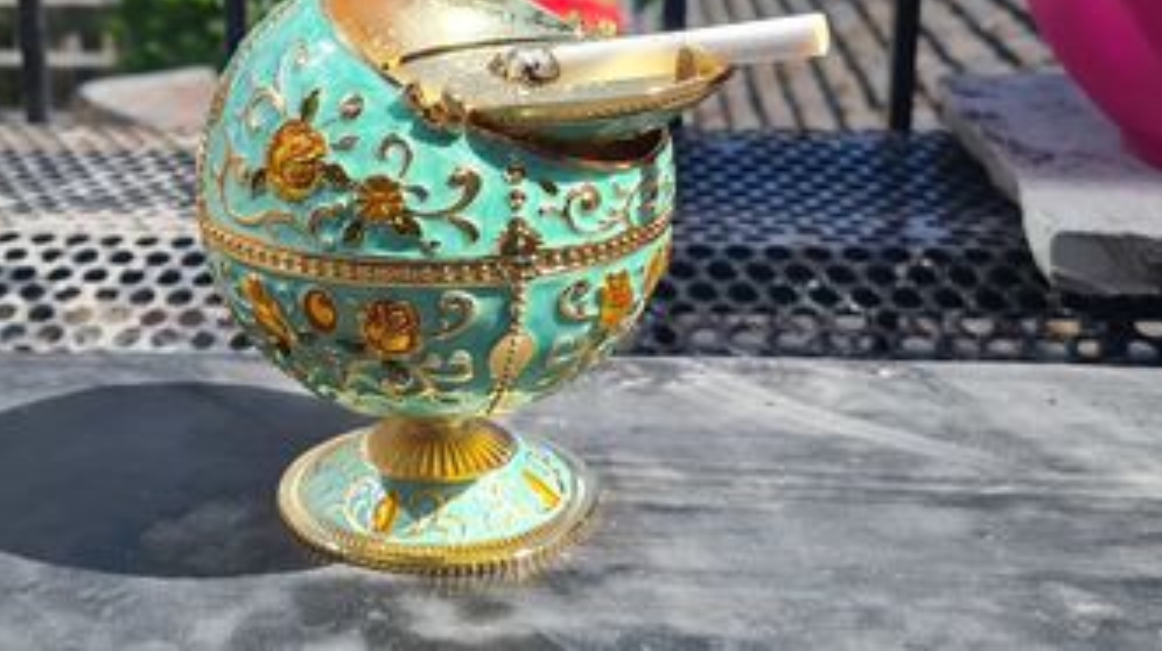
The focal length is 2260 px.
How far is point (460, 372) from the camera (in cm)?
47.1
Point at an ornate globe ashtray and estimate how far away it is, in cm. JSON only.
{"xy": [442, 239], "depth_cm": 45.4}
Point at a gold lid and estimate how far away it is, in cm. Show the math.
Pixel: (495, 33)
Opposite edges: (323, 1), (701, 99)
Size in the image = sqrt((701 - 323)**2 + (99 - 1)**2) = 390 px
Real size ~ 8.0 cm
Depth = focal length * real size / size in the image = 2260 * 8.0 / 390 = 46.4 cm
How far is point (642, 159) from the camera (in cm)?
47.2
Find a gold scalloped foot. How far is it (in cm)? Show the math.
Pixel: (442, 509)
Opposite edges: (278, 495), (593, 505)
Size in the image = sqrt((593 - 278)**2 + (505 - 495)**2) = 315 px
Real size ~ 7.0 cm
Depth = focal length * real size / size in the image = 2260 * 7.0 / 315 = 50.2 cm
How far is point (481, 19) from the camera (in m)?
0.48
